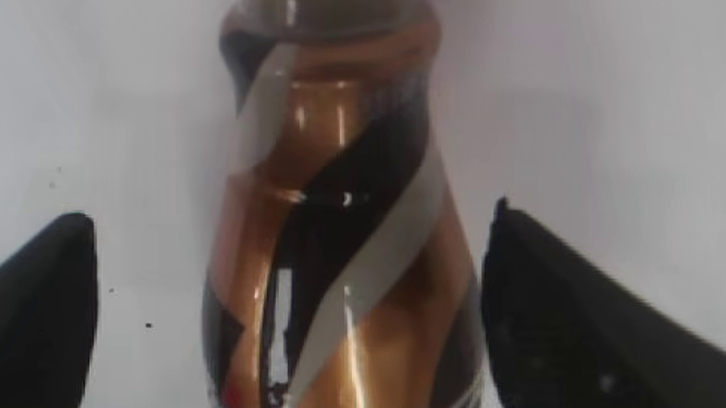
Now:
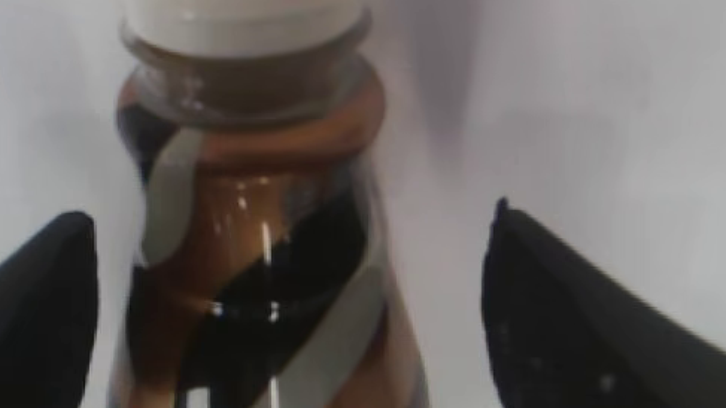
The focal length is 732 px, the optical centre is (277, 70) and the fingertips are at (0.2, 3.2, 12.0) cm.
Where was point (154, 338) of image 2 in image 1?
[249, 230]
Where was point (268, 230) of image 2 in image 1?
[345, 129]
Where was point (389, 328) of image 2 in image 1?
[445, 228]
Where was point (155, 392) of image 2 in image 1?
[249, 277]
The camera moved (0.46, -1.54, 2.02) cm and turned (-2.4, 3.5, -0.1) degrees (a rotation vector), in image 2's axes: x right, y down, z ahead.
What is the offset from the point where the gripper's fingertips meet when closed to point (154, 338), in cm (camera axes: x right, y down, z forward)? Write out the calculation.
Same point in image 1: (249, 230)
Lens distortion: small
Without the rotation = (249, 230) rotated by (2.4, -3.5, 0.1) degrees = (204, 199)
Shift in y = 199 - 338 = -139 px
Pixels from centre = 199 - 70 = 129 px
Depth = (focal length · move down - pixels from centre · move ahead) / shift = (732 · (-1.54) - 129 · 2.02) / (-139) = (-1127.28 - 260.58) / (-139) = -1387.86 / (-139) = 10.0 cm
Right of the camera = (x - centre x) · depth / focal length = (154 - 277) · 10.0 / 732 = -1.7 cm
Down from the camera = (y - centre y) · depth / focal length = (338 - 70) · 10.0 / 732 = 3.7 cm
From the fingertips = (right, down, depth) - fingertips = (-1.7, 3.7, 10.0) - (0.2, 3.2, 12.0) = (-1.9, 0.5, -2.0) cm
Between the fingers? yes
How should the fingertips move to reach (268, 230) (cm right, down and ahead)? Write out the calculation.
Same point in image 1: (345, 129)
Lens distortion: small
Without the rotation = (345, 129) rotated by (2.4, -3.5, 0.1) degrees = (300, 98)
Shift in y = 98 - 230 = -132 px
Pixels from centre = 98 - 70 = 28 px
Depth = (focal length · move down - pixels from centre · move ahead) / shift = (732 · (-1.54) - 28 · 2.02) / (-132) = (-1127.28 - 56.56) / (-132) = -1183.84 / (-132) = 9.0 cm
Right of the camera = (x - centre x) · depth / focal length = (268 - 277) · 9.0 / 732 = -0.1 cm
Down from the camera = (y - centre y) · depth / focal length = (230 - 70) · 9.0 / 732 = 2.0 cm
From the fingertips = (right, down, depth) - fingertips = (-0.1, 2.0, 9.0) - (0.2, 3.2, 12.0) = (-0.3, -1.2, -3.0) cm
Between the fingers? no
